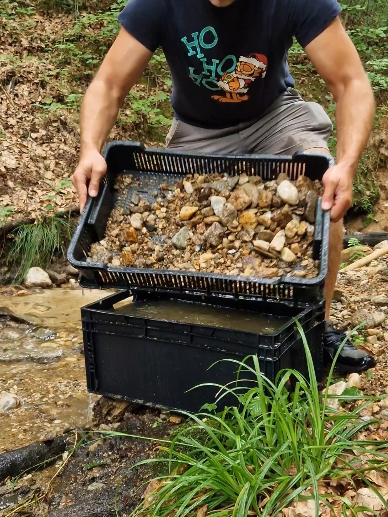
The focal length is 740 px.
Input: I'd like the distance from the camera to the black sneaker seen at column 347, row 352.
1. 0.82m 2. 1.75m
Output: 2
